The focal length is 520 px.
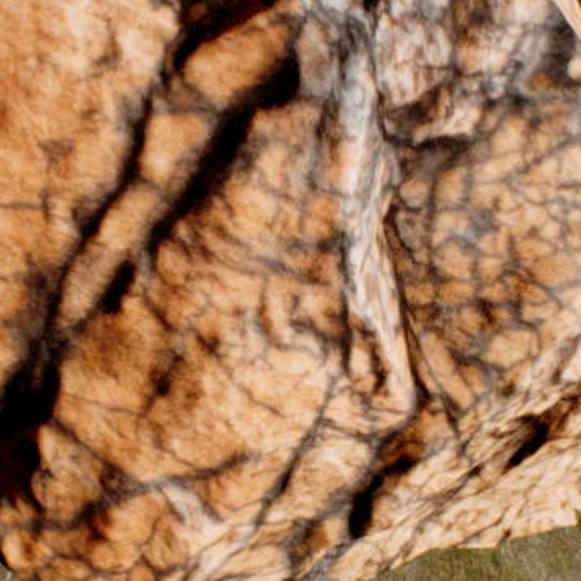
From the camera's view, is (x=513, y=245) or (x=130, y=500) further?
(x=130, y=500)

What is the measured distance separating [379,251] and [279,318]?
1.57m

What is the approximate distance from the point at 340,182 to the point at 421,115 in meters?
1.39

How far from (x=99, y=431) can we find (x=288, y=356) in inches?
97.1

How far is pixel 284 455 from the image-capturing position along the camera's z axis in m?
6.20

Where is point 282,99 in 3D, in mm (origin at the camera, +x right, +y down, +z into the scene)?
(-56, -1802, 4852)

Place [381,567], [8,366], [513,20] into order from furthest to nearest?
[381,567] > [8,366] > [513,20]

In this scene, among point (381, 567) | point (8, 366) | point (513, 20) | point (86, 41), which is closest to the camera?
point (86, 41)

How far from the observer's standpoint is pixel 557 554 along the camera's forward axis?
9.60m

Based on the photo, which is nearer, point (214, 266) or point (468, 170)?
point (214, 266)

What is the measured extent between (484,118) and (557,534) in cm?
839

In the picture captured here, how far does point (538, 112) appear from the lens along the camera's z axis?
5889 millimetres

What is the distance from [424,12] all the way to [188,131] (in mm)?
2813

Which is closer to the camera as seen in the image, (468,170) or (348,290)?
(348,290)

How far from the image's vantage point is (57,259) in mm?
5890

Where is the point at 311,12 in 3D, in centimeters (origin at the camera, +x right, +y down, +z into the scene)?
(22, -270, 495)

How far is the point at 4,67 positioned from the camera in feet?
18.0

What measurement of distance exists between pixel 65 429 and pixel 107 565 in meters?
1.90

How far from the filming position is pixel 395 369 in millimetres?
5763

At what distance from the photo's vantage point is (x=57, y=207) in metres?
5.72

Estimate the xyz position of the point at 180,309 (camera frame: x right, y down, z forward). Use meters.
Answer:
(-1.14, 0.20, 5.65)

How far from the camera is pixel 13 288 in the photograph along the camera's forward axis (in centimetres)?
618

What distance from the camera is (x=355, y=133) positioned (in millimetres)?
5105
